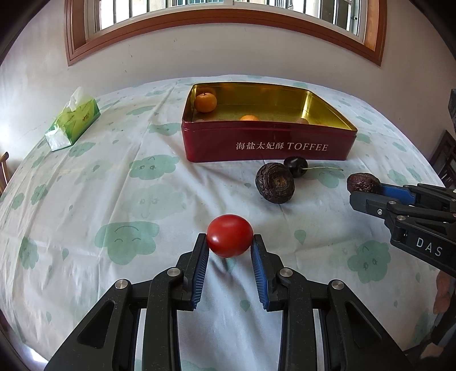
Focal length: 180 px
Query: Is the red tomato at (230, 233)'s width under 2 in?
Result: Yes.
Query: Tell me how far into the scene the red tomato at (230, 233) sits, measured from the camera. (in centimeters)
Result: About 10.6 cm from the camera.
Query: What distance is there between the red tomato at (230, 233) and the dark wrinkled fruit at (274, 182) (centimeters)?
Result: Best guess: 7.1 cm.
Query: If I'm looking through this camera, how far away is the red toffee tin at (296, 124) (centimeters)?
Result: Depth: 17.0 cm.
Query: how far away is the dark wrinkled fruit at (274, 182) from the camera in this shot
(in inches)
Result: The dark wrinkled fruit at (274, 182) sits about 6.1 in away.
